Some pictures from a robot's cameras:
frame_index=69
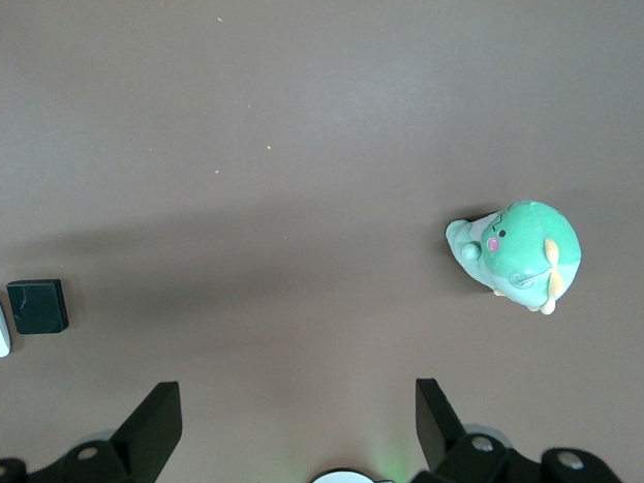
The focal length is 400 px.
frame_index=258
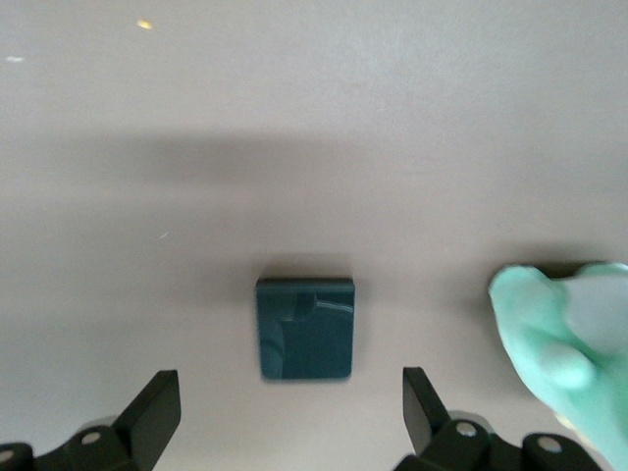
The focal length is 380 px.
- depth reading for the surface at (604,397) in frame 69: 67.3 cm
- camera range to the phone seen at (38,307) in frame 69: 60.7 cm
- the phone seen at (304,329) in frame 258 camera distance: 27.7 cm
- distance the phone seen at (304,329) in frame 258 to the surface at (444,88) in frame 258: 18.7 cm
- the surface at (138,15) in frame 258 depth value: 22.0 cm
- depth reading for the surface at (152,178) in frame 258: 25.2 cm
